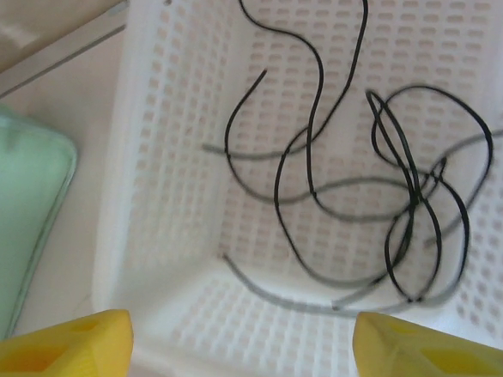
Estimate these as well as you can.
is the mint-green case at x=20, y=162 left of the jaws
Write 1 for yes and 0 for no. 1
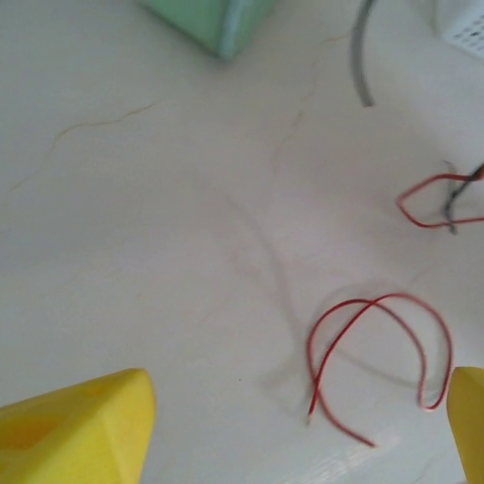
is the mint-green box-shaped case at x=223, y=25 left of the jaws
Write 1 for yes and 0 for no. 1
